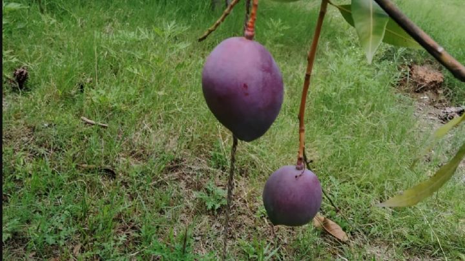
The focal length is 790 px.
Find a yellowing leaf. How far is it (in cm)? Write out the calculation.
Position in the image: (439, 135)
Opposite edges: (410, 167), (464, 114)
Apparent size = √((464 − 410)² + (167 − 114)²) = 76 px
Actual size ≈ 8.8 cm
Depth = focal length × actual size ÷ apparent size = 790 × 8.8 ÷ 76 = 91.5 cm
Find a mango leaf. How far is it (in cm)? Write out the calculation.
Position in the image: (390, 30)
Opposite edges: (333, 4), (421, 47)
Apparent size = √((421 − 333)² + (47 − 4)²) = 98 px
Actual size ≈ 12.0 cm
Depth = focal length × actual size ÷ apparent size = 790 × 12.0 ÷ 98 = 96.7 cm
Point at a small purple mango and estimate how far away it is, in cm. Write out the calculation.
Position in the image: (292, 196)
Opposite edges: (275, 224), (308, 170)
Apparent size = √((308 − 275)² + (224 − 170)²) = 63 px
Actual size ≈ 8.3 cm
Depth = focal length × actual size ÷ apparent size = 790 × 8.3 ÷ 63 = 104.1 cm
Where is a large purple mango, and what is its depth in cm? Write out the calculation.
Position in the image: (242, 87)
Opposite edges: (230, 38), (255, 137)
Apparent size = √((255 − 230)² + (137 − 38)²) = 102 px
Actual size ≈ 10.9 cm
Depth = focal length × actual size ÷ apparent size = 790 × 10.9 ÷ 102 = 84.4 cm
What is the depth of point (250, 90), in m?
0.841
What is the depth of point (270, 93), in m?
0.860
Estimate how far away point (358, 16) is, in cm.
89.7
